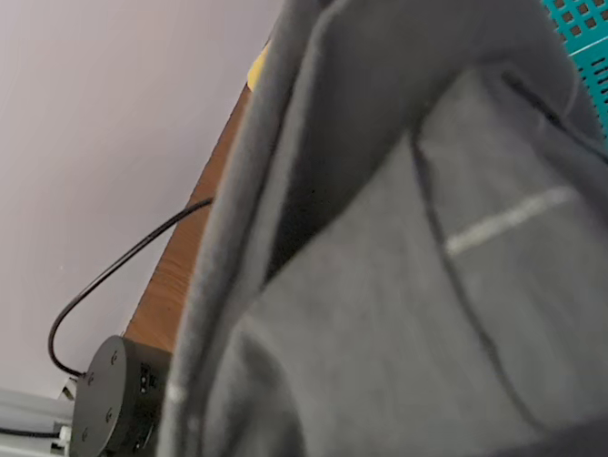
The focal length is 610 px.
Q: How much farther than the point at (x=224, y=205) is the point at (x=141, y=128) from the camera?
A. 694 mm
B. 485 mm
A: A
Q: Tell me the distance between the point at (x=141, y=128) and the point at (x=174, y=106).
A. 12 mm
B. 26 mm
C. 54 mm
D. 116 mm
A: C
Q: So how far away from us is the point at (x=174, y=99) in this picture?
A. 801 mm
B. 547 mm
A: A
Q: Tell me how far into the scene the point at (x=105, y=162) sits, measured from the camera.
A. 458 mm
B. 2045 mm
C. 1242 mm
D. 755 mm
A: D
Q: Give the depth of the point at (x=54, y=450) relative to the camera.
A. 334 mm
B. 38 mm
C. 78 mm
D. 161 mm
A: A
Q: distance the point at (x=224, y=205) and the point at (x=158, y=45)
A. 1466 mm
B. 2894 mm
C. 743 mm
A: C
Q: Compute the depth of the point at (x=158, y=45) in camera coordinates.
A. 330 mm
B. 504 mm
C. 770 mm
D. 216 mm
A: C
